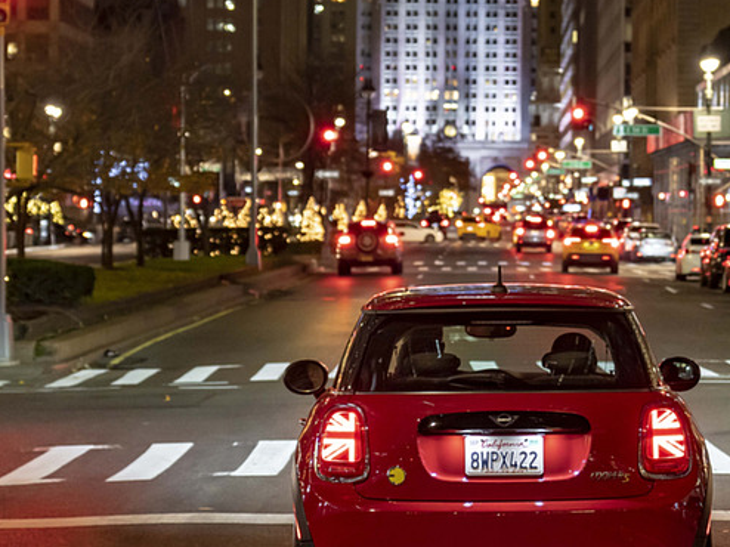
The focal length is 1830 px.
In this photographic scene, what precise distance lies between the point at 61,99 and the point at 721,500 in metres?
41.4

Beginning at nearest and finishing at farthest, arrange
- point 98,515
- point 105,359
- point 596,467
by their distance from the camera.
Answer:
point 596,467
point 98,515
point 105,359

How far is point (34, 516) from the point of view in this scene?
1238cm

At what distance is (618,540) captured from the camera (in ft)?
25.1

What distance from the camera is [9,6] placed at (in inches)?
1000

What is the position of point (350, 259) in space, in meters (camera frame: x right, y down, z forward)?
(-0.45, -0.46, 59.97)

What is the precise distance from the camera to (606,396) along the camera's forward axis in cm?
791

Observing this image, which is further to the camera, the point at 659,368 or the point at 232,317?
the point at 232,317

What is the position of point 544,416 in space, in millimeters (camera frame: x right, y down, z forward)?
(768, 610, 7818)

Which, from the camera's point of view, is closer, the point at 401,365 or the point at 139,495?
the point at 401,365

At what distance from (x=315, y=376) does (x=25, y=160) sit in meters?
18.6

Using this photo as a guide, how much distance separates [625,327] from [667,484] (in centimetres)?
82

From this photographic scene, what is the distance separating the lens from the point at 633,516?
766cm

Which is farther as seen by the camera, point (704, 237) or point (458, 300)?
point (704, 237)

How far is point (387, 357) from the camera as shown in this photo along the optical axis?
8275 millimetres

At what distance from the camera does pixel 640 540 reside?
25.1 feet

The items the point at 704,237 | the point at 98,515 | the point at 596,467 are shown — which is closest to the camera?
the point at 596,467

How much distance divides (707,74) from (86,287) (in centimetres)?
4371

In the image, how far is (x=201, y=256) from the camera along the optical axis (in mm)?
62297

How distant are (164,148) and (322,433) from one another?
4881cm

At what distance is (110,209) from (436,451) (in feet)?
146

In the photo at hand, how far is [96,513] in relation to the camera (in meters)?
12.5

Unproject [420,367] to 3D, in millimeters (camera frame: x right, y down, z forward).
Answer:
(259, 436, 8534)
